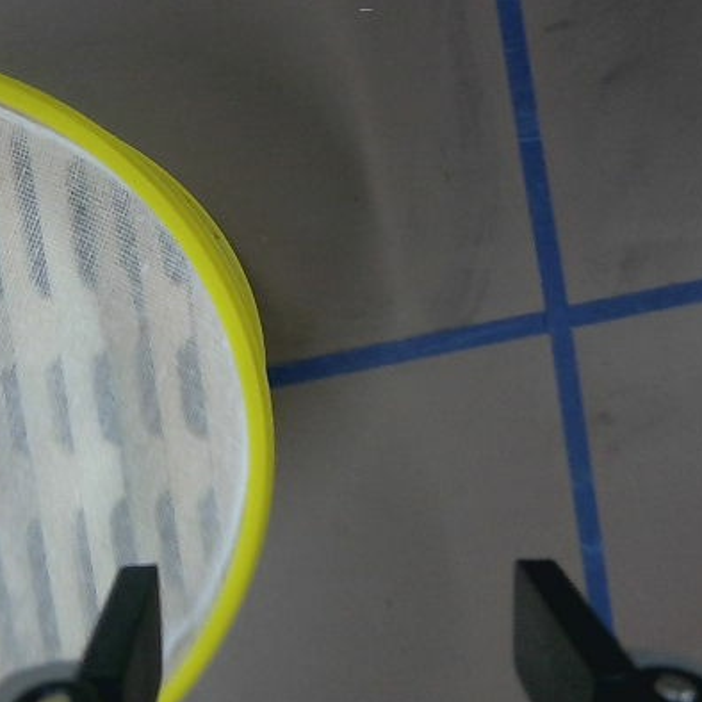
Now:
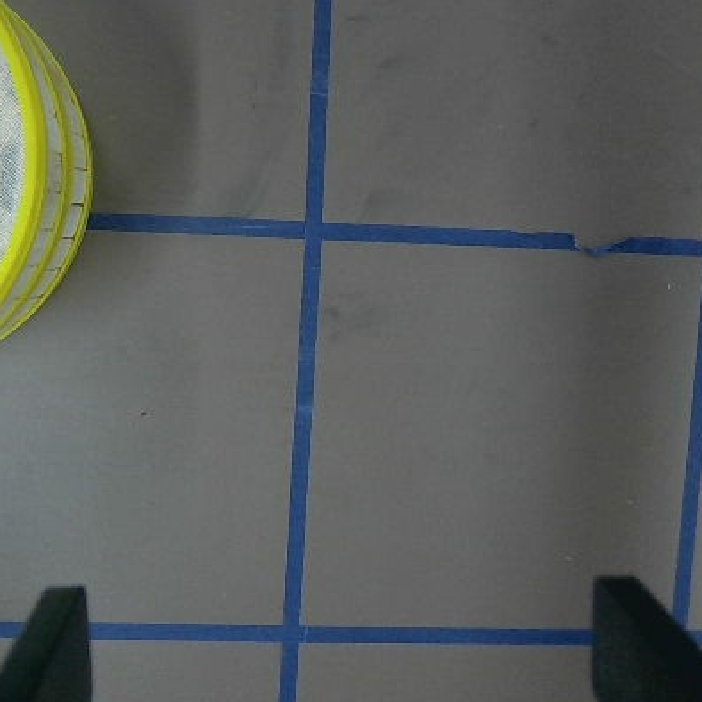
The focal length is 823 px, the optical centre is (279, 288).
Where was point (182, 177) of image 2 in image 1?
[373, 292]
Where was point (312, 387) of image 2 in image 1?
[597, 519]
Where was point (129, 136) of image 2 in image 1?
[293, 256]
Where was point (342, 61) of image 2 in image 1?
[552, 88]
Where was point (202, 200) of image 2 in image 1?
[405, 315]
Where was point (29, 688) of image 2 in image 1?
on the gripper
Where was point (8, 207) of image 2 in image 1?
[203, 436]
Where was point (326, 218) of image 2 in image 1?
[572, 299]
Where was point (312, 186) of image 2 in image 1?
[545, 262]
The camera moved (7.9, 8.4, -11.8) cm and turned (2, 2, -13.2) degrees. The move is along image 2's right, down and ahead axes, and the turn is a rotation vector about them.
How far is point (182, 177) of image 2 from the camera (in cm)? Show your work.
Match in image 1: (373, 292)
Lens distortion: small
Corrected for the turn = (373, 292) rotated by (-2, -2, 13.2) degrees = (338, 338)
Parallax in y = 338 - 177 = 161 px
Pixels from centre = 338 - 288 = 50 px
Depth = (focal length * move down - pixels from centre * move ahead) / parallax = (823 * 8.4 - 50 * (-11.8)) / 161 = (6913.2 - (-590)) / 161 = 7503.2 / 161 = 46.6 cm
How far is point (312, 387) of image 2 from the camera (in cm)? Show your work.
Match in image 1: (597, 519)
Lens distortion: small
Corrected for the turn = (597, 519) rotated by (-2, -2, 13.2) degrees = (504, 611)
Parallax in y = 611 - 387 = 224 px
Pixels from centre = 611 - 288 = 323 px
Depth = (focal length * move down - pixels from centre * move ahead) / parallax = (823 * 8.4 - 323 * (-11.8)) / 224 = (6913.2 - (-3811.4)) / 224 = 10724.6 / 224 = 47.9 cm
